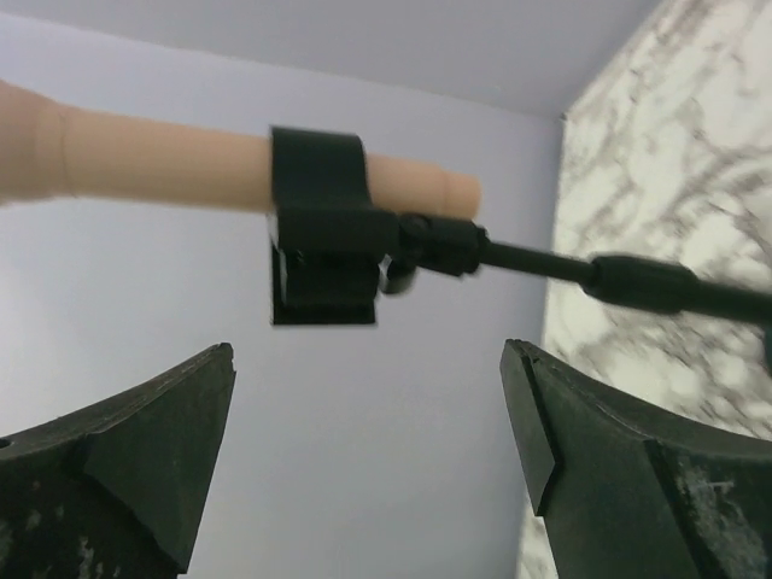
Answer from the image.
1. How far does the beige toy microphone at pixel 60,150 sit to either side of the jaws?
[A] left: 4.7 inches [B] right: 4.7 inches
[A]
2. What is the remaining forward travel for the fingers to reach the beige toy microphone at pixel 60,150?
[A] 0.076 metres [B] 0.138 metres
[A]
